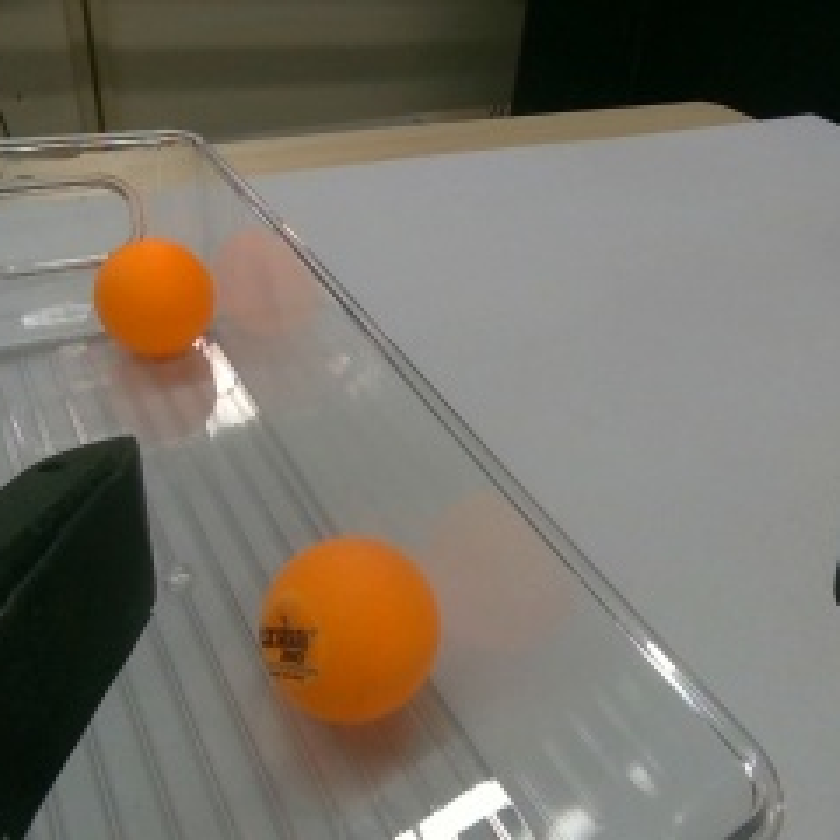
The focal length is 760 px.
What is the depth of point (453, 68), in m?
1.720
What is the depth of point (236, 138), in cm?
153.9
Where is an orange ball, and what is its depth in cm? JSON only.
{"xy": [351, 621], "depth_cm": 15.3}
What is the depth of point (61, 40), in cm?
127.6
